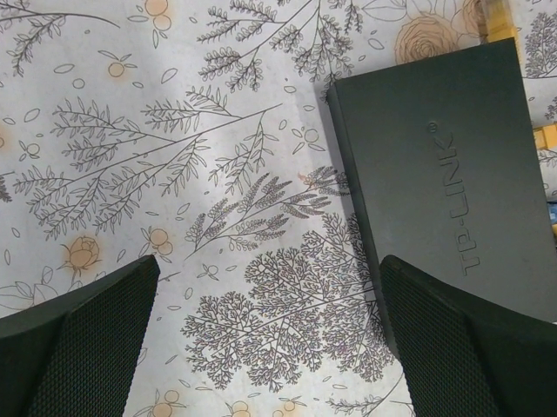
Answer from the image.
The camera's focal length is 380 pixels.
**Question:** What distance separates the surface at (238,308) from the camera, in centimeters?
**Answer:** 22.2 centimeters

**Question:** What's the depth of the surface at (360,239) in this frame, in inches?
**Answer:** 8.8 inches

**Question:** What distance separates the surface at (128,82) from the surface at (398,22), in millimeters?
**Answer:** 159 millimeters

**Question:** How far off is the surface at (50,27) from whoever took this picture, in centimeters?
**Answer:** 20.6 centimeters

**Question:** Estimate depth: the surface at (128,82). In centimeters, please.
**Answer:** 21.0 centimeters

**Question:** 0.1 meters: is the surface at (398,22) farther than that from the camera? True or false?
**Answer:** true

